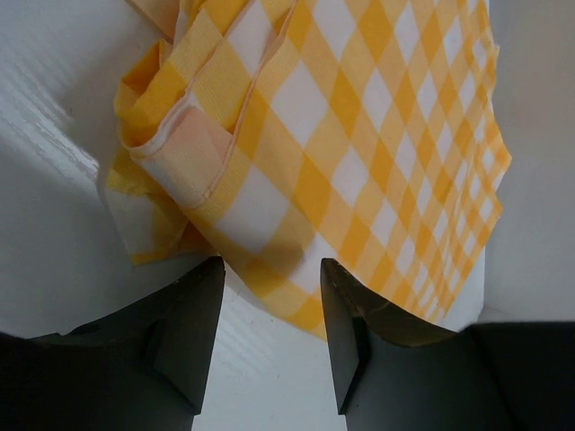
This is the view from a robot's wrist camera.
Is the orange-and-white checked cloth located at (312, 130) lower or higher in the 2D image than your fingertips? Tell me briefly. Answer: In the 2D image, the orange-and-white checked cloth located at (312, 130) appears higher than the fingertips.
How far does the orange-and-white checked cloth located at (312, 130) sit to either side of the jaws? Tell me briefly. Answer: Approximately 1.6 cm to the right.
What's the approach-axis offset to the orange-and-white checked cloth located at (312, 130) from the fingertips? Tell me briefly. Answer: Close to 5.1 cm.
